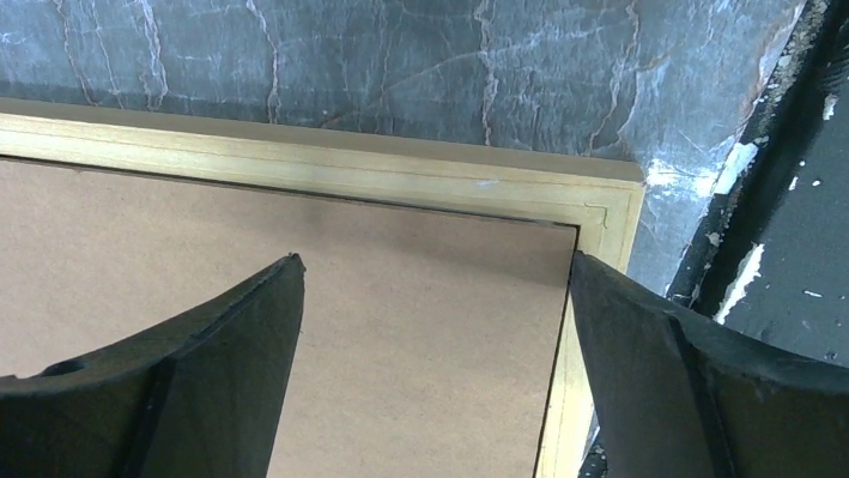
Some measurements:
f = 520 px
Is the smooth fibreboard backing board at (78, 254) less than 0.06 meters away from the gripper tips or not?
No.

